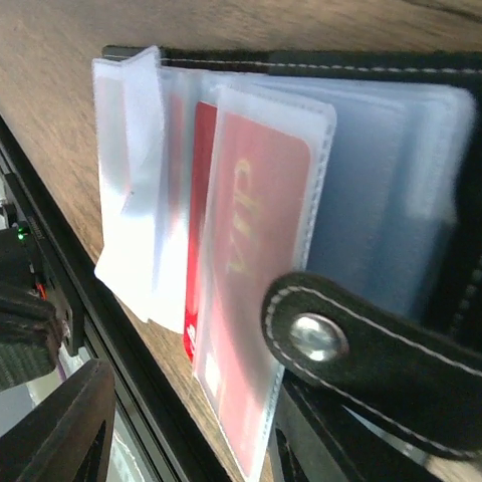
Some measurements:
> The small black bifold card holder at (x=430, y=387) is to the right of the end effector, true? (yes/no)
Yes.
